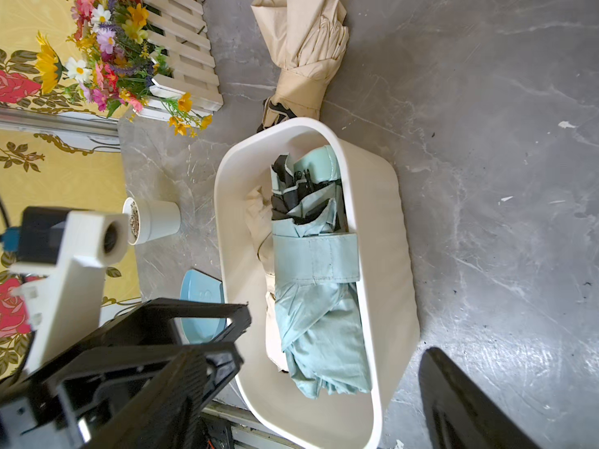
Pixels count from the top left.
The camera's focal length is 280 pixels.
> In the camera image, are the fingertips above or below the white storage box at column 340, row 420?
above
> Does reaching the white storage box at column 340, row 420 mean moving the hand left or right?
right
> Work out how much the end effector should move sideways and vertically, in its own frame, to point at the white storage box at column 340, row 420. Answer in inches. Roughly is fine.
1 in to the right and 7 in down
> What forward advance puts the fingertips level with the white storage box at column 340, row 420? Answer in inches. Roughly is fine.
~3 in
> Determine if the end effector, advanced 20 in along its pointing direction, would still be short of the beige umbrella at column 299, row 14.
no
